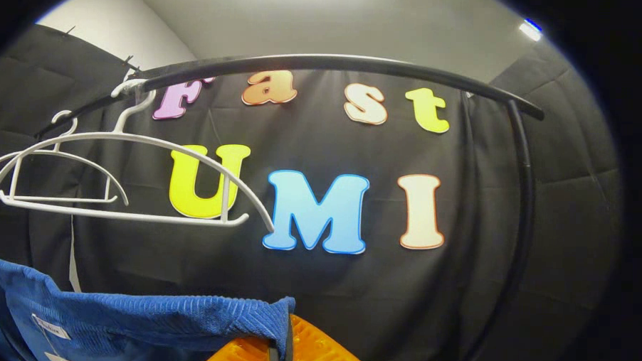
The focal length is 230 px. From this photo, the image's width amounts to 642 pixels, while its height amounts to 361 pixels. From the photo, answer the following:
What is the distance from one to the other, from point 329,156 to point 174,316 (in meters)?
0.746

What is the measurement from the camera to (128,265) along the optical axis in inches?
21.67

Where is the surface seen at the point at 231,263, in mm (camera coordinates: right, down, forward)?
(-282, 299, 642)

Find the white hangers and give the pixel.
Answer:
[109, 178]

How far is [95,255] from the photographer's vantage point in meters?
0.530

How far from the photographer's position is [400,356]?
0.576m

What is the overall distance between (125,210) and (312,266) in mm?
759

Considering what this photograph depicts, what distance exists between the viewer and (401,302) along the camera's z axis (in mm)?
645

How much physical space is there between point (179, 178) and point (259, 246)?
16.15 inches

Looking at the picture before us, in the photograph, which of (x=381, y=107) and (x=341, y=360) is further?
(x=381, y=107)

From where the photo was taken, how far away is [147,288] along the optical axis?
53.9 cm

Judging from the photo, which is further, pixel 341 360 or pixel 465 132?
pixel 465 132

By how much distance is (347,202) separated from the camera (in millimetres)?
760

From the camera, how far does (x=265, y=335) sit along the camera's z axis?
0.284 feet

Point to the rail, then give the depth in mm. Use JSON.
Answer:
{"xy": [337, 65], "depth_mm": 176}

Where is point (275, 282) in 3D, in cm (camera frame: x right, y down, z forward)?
(-13.7, 37.0, 65.0)

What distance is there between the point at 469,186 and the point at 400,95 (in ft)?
1.700

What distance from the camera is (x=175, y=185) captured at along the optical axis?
2.309 ft

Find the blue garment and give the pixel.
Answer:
(123,335)

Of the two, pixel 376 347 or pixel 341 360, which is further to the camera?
pixel 376 347

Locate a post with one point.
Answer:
[525,221]
